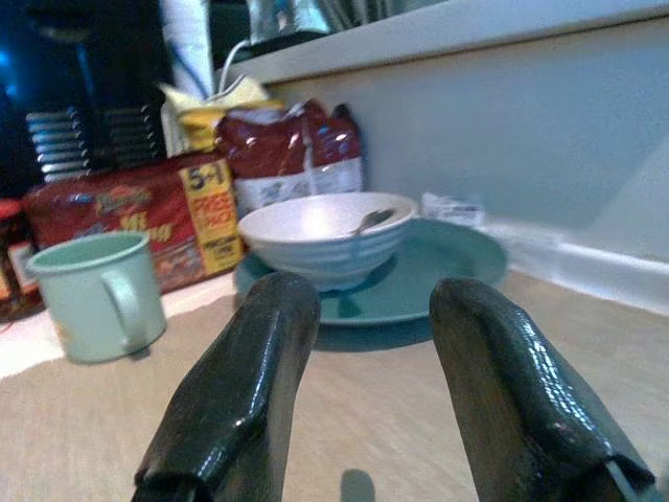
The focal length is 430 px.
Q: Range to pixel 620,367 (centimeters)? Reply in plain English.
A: Along the camera's viewing axis, pixel 620,367 is 25.3 cm out.
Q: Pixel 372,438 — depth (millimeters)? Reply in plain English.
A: From the lens, pixel 372,438 is about 220 mm away.
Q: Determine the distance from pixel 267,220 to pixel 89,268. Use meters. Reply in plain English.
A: As the crow flies, pixel 267,220 to pixel 89,268 is 0.172 m.
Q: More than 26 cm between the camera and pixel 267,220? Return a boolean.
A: true
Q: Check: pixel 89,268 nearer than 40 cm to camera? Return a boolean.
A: true
